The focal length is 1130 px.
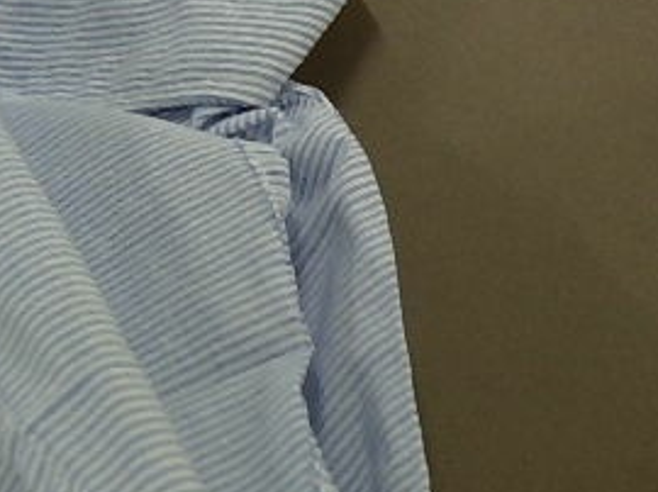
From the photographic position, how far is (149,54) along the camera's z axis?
0.28 meters

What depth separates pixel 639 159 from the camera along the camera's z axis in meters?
0.26

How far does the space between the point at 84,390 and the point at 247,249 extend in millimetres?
54

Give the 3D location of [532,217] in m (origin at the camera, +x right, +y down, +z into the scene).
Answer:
(0.046, -0.006, 0.257)

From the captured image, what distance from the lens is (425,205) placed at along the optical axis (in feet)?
0.87

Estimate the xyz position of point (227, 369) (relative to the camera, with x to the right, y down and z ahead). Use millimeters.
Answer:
(-22, 27, 241)

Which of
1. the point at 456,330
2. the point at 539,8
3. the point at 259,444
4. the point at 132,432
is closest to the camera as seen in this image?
the point at 132,432

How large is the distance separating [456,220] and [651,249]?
1.71 inches

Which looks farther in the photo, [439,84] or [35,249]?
[439,84]

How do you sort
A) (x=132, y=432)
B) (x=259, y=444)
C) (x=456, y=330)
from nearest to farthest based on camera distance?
(x=132, y=432) < (x=259, y=444) < (x=456, y=330)

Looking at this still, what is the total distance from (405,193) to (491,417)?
57mm

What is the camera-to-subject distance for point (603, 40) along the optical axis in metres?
0.27

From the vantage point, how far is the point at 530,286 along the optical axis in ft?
0.83

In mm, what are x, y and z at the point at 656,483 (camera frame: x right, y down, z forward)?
(67, 49, 232)

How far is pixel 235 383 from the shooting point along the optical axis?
0.785 ft

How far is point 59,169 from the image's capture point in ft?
0.90

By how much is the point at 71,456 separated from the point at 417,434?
0.07 meters

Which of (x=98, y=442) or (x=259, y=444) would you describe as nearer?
(x=98, y=442)

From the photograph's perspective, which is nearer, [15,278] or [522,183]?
[15,278]

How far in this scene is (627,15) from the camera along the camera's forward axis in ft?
0.88

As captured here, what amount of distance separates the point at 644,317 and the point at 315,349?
71 mm

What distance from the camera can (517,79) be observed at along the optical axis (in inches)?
10.61

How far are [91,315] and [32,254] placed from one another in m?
0.02
